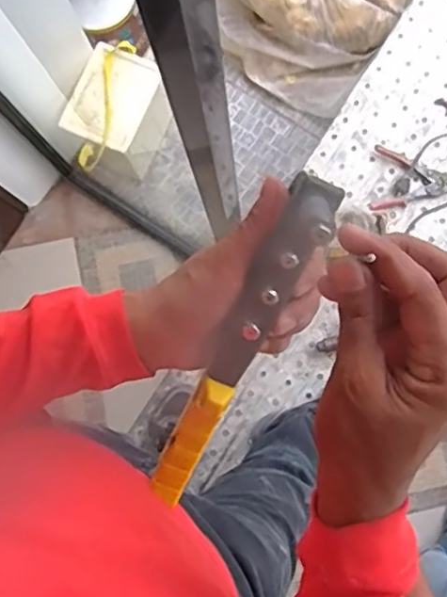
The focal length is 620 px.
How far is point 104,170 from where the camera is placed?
2.40 m

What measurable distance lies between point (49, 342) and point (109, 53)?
195.2cm

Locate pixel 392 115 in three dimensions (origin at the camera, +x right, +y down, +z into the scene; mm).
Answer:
(408, -441, 1458)

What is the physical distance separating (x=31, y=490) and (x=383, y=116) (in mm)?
1342

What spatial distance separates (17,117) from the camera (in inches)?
84.21

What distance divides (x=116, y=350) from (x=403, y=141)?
4.036 ft

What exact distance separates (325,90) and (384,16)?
1.157ft

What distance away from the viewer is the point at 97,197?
253.3cm

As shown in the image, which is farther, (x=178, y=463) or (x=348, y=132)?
(x=348, y=132)

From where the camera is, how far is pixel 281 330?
38.9 cm

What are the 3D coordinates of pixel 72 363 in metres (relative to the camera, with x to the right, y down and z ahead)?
(-0.089, 0.039, 0.382)

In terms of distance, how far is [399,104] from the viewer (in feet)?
4.79

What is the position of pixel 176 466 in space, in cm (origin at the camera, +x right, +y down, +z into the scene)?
(-3.1, 11.5, 43.3)

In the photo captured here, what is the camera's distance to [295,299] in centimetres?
38.8

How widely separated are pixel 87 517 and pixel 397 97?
1370 millimetres

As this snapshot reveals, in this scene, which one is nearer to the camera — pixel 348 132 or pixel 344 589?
pixel 344 589

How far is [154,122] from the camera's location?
7.570ft

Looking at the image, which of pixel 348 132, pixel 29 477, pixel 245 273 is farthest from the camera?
pixel 348 132

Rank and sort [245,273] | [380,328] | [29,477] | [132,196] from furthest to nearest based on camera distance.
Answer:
1. [132,196]
2. [245,273]
3. [29,477]
4. [380,328]

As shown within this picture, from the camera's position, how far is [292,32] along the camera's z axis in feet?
7.25

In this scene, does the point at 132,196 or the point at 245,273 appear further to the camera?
the point at 132,196

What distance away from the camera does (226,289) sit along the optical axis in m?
0.37
